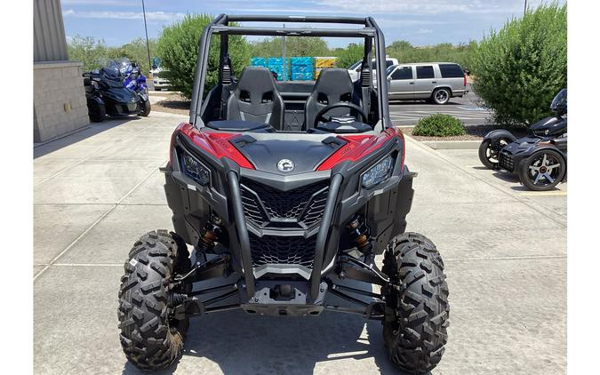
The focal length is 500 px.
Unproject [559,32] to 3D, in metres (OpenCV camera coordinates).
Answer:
(5.59, -3.34, 10.69)

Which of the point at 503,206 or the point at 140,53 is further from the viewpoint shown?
the point at 140,53

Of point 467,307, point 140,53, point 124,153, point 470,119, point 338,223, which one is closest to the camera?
point 338,223

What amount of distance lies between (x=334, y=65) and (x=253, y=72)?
81.7 feet

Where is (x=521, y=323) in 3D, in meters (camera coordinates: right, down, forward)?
(1.58, 0.97, 3.54)

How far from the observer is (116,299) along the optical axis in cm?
386

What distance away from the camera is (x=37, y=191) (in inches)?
270

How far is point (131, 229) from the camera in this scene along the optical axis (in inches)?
212

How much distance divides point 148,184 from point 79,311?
148 inches

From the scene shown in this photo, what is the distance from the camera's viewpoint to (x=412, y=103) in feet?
70.7

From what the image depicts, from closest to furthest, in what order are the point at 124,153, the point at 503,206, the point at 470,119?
the point at 503,206, the point at 124,153, the point at 470,119

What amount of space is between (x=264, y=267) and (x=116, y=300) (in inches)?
68.4

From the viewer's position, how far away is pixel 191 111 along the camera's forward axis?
11.6 feet

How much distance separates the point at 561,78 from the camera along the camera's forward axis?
35.1ft

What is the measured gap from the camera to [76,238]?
16.8ft

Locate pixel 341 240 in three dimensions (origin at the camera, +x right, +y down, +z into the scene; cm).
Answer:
(27, 34, 315)

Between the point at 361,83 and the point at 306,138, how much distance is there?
1.45 metres

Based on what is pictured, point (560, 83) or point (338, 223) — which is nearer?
point (338, 223)

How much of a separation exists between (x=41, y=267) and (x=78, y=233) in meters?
0.87

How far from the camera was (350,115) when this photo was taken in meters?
4.16

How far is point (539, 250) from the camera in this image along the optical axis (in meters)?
4.84

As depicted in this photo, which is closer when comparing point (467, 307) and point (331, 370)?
point (331, 370)

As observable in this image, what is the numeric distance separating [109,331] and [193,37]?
15.0 metres
